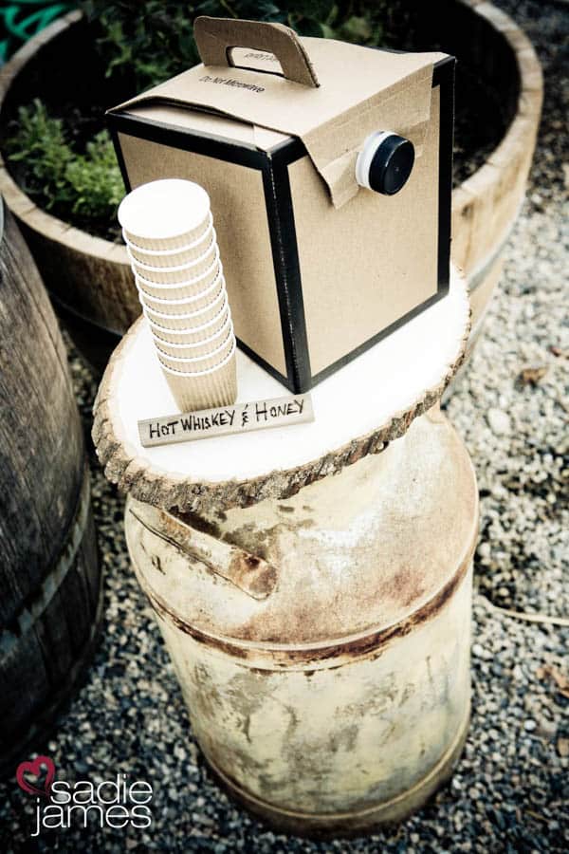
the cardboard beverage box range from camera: 85.7 centimetres
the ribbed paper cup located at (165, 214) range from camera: 84.4 centimetres
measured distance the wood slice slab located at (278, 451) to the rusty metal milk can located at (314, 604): 16.5 centimetres
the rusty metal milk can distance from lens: 102.1 centimetres
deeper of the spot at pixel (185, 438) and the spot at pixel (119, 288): the spot at pixel (119, 288)
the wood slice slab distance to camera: 93.9 centimetres
